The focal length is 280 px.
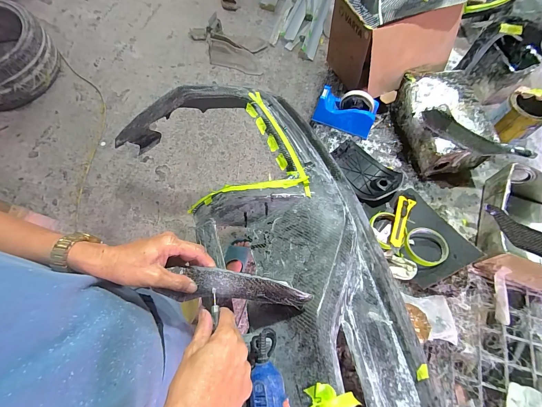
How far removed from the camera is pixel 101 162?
1565 millimetres

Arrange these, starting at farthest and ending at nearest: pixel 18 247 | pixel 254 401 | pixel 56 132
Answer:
pixel 56 132 > pixel 254 401 > pixel 18 247

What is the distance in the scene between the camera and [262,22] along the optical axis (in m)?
2.031

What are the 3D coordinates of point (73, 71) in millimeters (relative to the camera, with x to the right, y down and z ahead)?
(-1331, -887, 1853)

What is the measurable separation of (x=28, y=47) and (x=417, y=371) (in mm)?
2364

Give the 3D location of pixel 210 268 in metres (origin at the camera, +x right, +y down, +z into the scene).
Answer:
(-0.083, 0.089, 0.375)

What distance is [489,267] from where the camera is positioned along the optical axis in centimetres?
61.8

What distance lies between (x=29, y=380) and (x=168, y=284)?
14.9 centimetres

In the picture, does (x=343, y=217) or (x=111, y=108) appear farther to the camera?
(x=111, y=108)

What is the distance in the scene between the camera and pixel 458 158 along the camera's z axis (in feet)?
2.184

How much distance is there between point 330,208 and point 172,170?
1268mm

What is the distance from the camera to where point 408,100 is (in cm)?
71.2

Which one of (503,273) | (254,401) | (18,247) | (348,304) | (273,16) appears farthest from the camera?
(273,16)

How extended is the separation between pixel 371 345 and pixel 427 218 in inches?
14.50

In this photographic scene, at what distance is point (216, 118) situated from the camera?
5.606 ft

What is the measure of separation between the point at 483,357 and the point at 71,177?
74.17 inches

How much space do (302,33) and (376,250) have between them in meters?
1.943

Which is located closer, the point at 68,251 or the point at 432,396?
the point at 68,251

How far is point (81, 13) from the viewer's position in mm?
2077

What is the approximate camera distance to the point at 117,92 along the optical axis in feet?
5.850

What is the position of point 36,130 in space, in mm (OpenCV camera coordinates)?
(-1404, -434, 1647)

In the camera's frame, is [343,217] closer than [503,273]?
Yes

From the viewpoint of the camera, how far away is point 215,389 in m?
0.263
